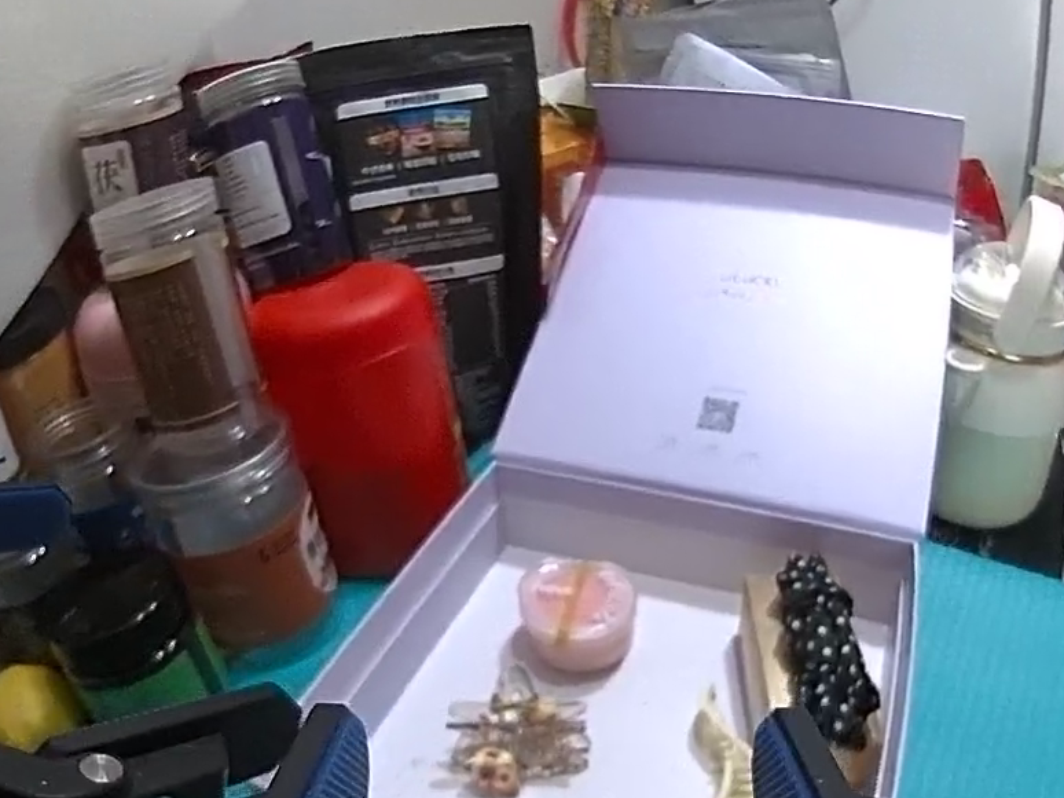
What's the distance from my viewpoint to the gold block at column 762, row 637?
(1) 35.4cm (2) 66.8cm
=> (1) 35.4cm
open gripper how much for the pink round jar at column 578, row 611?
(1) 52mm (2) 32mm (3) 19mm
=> (1) 52mm
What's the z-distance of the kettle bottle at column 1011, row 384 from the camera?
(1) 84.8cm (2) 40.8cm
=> (2) 40.8cm
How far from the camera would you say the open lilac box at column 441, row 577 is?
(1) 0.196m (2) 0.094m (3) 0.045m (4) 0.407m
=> (4) 0.407m
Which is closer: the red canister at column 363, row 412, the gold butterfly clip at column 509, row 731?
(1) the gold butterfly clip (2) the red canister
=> (1) the gold butterfly clip
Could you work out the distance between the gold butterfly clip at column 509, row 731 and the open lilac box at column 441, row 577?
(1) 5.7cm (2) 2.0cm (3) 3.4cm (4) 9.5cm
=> (4) 9.5cm
